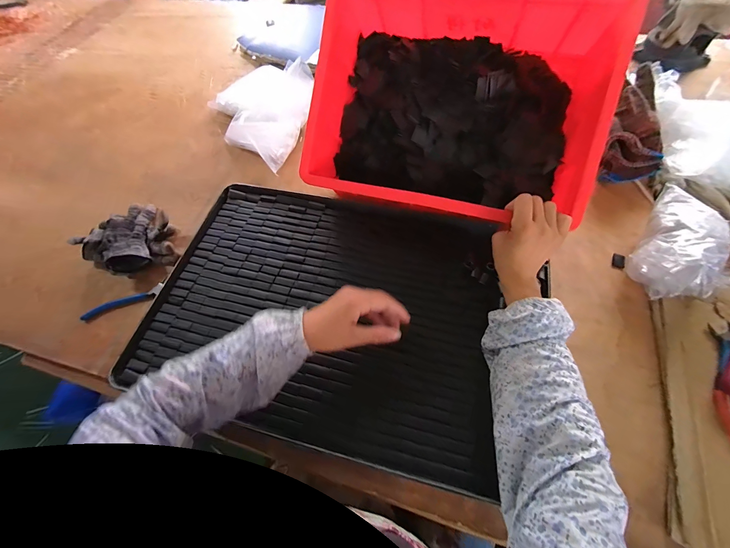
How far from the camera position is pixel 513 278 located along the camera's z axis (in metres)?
0.41

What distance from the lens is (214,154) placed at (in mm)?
710

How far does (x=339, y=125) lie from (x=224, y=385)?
0.45m

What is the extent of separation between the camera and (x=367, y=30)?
535 mm

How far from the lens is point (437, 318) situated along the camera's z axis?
47.0 cm

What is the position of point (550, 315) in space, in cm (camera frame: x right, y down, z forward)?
(22.3, 4.9, 37.3)

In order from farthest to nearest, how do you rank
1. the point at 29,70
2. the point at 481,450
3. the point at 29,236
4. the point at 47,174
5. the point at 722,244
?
the point at 29,70
the point at 47,174
the point at 29,236
the point at 722,244
the point at 481,450

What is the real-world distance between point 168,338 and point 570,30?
747 mm

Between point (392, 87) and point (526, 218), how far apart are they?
0.31 metres

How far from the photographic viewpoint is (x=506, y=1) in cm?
42.5

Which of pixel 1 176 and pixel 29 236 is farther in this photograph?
pixel 1 176

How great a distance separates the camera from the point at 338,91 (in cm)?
51.7

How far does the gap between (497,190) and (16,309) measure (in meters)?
0.83

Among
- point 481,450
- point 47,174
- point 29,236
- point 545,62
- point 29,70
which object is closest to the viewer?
point 481,450

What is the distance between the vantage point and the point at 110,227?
55.3 cm

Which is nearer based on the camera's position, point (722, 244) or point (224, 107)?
point (722, 244)

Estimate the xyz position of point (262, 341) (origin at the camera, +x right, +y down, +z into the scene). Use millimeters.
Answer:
(-111, 74, 339)

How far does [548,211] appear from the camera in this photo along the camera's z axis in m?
0.40

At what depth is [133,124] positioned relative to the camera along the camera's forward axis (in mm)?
790

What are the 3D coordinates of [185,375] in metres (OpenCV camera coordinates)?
(-0.194, 0.110, 0.337)

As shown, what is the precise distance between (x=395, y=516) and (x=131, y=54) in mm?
1364

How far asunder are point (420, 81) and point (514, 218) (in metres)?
0.28

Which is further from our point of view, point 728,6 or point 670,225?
point 728,6
